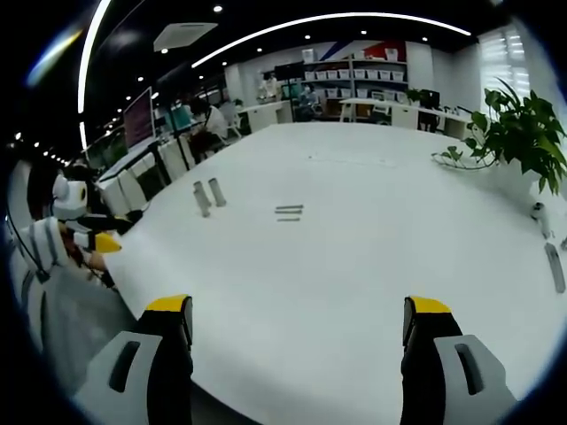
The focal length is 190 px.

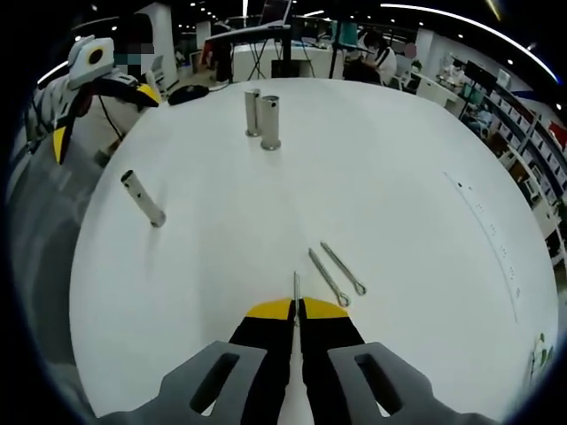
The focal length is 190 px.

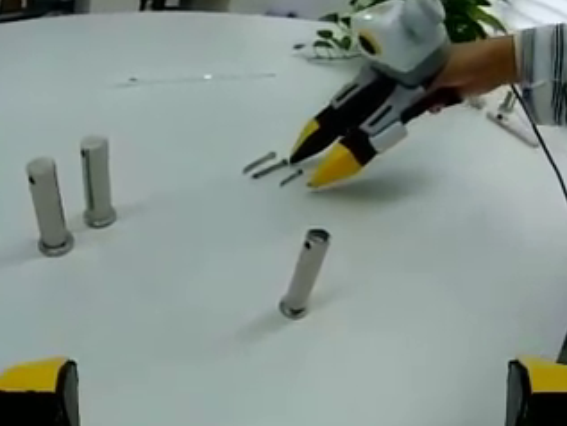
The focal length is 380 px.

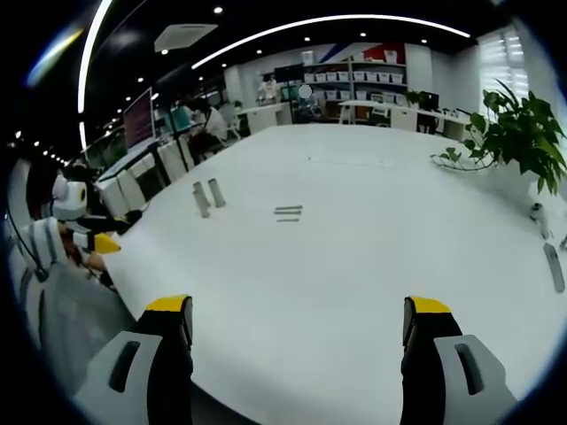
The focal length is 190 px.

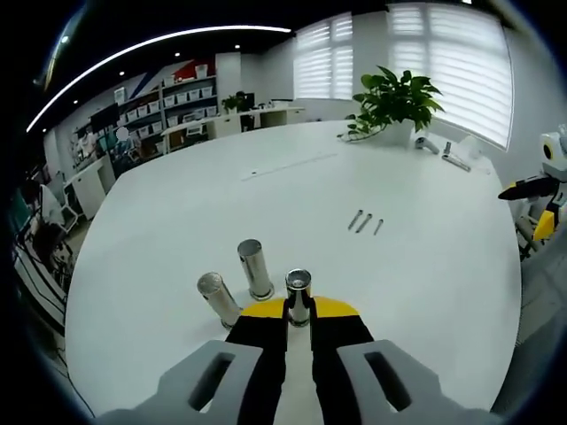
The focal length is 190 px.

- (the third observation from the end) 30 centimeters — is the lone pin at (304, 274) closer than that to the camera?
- Yes
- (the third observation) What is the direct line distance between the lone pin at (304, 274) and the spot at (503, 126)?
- 80.6 centimeters
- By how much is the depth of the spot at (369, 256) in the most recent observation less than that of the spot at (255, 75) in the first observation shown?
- 437.4 centimeters
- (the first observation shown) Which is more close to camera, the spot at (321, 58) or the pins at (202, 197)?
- The pins at (202, 197)
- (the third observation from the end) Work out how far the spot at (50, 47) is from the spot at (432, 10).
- 64.9 centimeters
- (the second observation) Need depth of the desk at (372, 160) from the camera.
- 22.1 centimeters
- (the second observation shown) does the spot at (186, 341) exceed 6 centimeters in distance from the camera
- Yes
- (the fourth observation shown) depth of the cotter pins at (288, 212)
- 35.6 centimeters
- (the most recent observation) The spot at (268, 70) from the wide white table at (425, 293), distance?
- 570.8 centimeters
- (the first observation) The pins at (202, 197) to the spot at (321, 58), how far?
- 572.3 centimeters
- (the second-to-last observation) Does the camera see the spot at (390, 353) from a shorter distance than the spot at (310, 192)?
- Yes
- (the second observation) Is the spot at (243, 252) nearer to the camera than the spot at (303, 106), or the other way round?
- The spot at (243, 252)
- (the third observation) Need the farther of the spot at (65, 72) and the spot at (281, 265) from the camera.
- The spot at (65, 72)
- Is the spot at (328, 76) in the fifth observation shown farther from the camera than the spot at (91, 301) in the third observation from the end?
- Yes
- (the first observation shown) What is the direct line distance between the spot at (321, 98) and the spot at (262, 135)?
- 461.4 centimeters
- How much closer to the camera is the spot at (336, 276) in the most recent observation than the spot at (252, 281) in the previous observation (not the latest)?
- 4.5 centimeters
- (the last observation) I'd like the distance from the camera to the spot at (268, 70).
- 400.5 centimeters
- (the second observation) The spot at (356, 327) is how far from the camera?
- 11.3 centimeters
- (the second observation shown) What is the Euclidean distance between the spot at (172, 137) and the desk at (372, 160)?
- 30.5 centimeters
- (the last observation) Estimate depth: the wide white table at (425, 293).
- 16.2 centimeters
